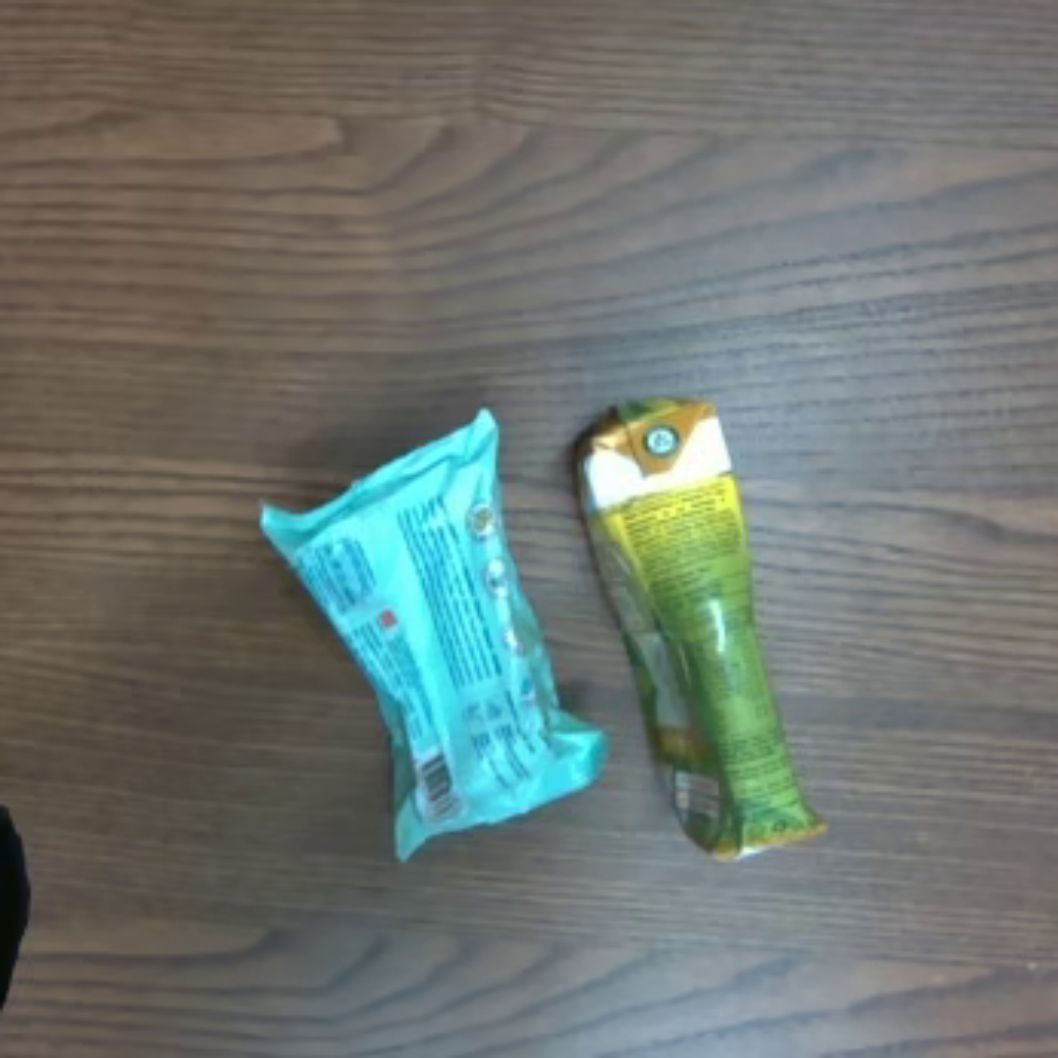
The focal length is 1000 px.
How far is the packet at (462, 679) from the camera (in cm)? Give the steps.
Actual size ≈ 11.8 cm
Endpoints: (377, 471), (518, 814)
Apparent size = √((518 − 377)² + (814 − 471)²) = 371 px
Distance = focal length × actual size / apparent size = 1000 × 11.8 / 371 = 31.8 cm
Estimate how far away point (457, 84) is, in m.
0.346
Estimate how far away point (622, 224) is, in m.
0.345
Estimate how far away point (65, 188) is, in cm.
34.8
